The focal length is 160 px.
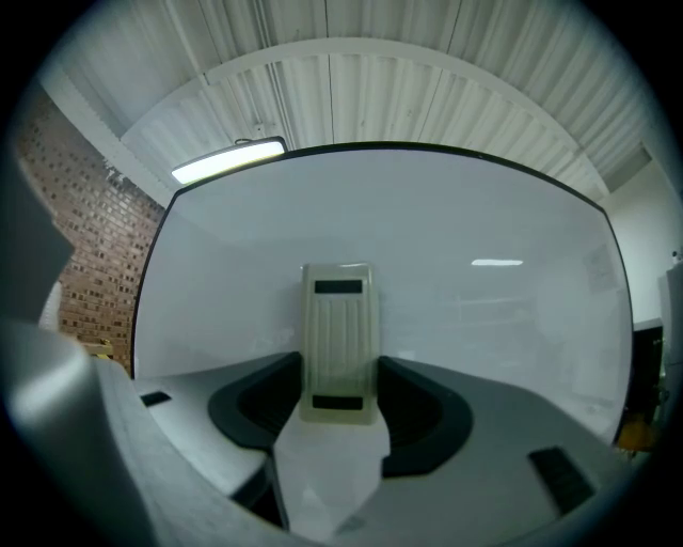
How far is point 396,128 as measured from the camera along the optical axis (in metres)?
1.073

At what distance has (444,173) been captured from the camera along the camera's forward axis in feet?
0.590

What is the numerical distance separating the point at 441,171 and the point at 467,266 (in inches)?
5.50

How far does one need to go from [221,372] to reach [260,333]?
0.323ft

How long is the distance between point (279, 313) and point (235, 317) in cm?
5.8

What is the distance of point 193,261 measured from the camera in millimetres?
199

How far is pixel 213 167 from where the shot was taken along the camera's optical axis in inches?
39.32

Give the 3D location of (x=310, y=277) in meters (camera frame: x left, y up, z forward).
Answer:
(0.019, -0.005, 0.102)

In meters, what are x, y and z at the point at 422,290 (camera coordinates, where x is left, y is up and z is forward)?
(-0.077, -0.020, 0.141)

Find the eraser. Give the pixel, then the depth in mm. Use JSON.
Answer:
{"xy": [339, 331], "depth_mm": 95}

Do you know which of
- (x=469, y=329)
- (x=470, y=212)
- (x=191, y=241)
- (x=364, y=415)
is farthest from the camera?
(x=191, y=241)

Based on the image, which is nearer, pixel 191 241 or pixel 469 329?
pixel 469 329

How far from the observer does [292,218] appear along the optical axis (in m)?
0.190

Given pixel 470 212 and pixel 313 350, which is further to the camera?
pixel 470 212

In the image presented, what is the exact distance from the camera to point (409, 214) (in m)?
0.168

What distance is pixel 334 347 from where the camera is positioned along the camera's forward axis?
0.305 feet

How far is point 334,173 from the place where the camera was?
20.4 centimetres

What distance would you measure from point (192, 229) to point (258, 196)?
146 mm
